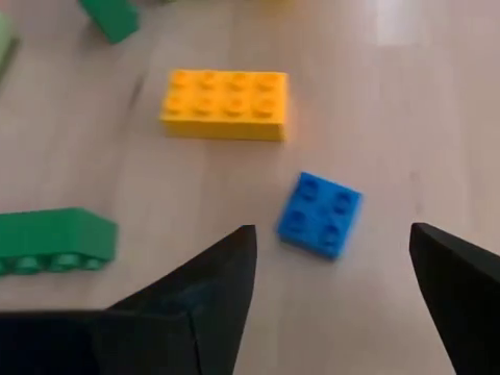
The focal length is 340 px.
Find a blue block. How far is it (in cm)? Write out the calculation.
Position in the image: (320, 211)
Edges: (306, 249), (331, 182)
Size in the image = √((331 − 306)² + (249 − 182)²) = 72 px
Real size ≈ 3.3 cm
Depth = focal length × real size / size in the image = 340 × 3.3 / 72 = 15.6 cm
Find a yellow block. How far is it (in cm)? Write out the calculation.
Position in the image: (223, 104)
Edges: (164, 103), (286, 106)
Size in the image = √((286 − 164)² + (106 − 103)²) = 122 px
Real size ≈ 6.2 cm
Depth = focal length × real size / size in the image = 340 × 6.2 / 122 = 17.3 cm
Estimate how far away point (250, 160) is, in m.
0.18
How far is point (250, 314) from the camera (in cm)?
15.8
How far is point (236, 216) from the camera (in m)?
0.17
